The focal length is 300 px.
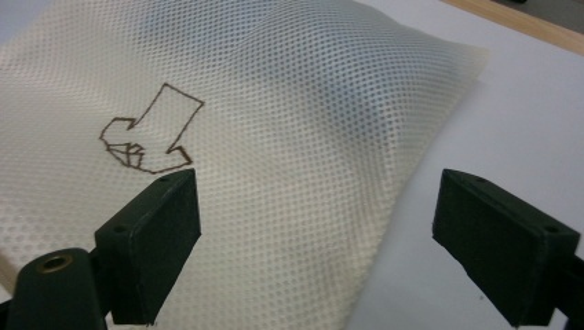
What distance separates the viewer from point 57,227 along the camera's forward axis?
14.4cm

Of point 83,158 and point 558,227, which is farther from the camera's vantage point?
point 83,158

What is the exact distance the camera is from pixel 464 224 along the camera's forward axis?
87mm

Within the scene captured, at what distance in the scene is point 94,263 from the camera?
0.065 meters

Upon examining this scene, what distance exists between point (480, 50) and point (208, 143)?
0.227 m

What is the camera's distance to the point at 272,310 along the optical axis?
0.138 metres

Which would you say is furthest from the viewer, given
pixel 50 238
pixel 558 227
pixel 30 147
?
pixel 30 147

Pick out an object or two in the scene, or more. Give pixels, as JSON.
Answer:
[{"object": "mesh", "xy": [276, 138]}]

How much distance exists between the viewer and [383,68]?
194mm

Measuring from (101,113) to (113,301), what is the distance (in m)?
0.158

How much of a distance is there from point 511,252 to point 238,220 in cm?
11.9

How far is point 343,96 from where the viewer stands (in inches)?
7.34

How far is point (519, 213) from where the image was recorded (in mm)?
71

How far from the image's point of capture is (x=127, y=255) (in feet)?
0.211

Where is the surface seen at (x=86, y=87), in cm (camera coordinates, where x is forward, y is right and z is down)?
(19.7, -13.6, -5.1)

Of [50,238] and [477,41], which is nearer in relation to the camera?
[50,238]

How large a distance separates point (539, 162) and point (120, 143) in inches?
11.00

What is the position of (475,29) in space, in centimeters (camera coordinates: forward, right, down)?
(29.8, 18.5, -13.6)
